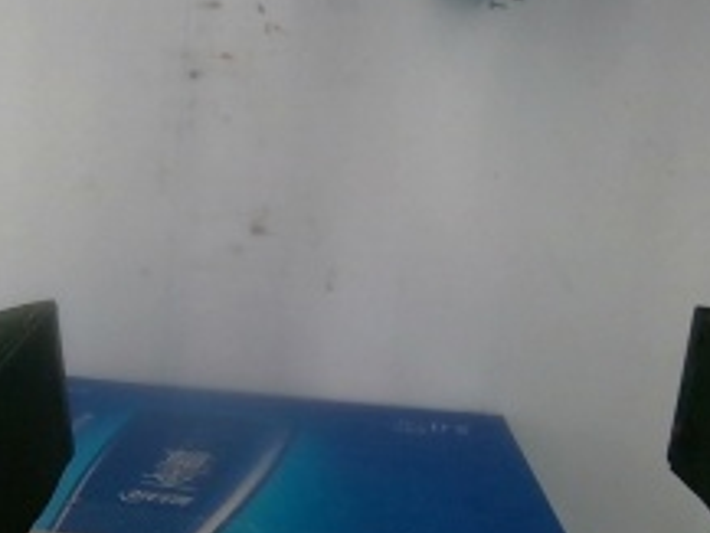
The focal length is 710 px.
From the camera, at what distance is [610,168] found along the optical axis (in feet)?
1.058

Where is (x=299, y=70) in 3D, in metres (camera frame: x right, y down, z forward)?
(-0.026, -0.088, 0.320)

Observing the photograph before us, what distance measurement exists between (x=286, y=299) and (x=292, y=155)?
2.60 inches

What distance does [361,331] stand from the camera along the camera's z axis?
0.330 m

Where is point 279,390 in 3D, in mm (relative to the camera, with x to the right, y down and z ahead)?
(-36, 59, 333)

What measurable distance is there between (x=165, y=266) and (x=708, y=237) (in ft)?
0.802

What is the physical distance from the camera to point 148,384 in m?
0.332

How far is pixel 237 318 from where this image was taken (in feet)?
1.085

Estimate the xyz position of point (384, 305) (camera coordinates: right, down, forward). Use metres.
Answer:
(0.013, 0.018, 0.329)

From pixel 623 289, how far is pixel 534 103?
0.302ft

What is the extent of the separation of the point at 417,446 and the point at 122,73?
0.691 ft

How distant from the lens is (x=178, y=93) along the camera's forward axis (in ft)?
1.057

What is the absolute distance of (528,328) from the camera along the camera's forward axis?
0.329m

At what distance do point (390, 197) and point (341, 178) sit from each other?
2.4 centimetres

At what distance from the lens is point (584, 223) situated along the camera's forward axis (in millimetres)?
325

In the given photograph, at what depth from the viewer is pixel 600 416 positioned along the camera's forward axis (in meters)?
0.333

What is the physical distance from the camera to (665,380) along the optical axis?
33.1 centimetres

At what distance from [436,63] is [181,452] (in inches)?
7.75
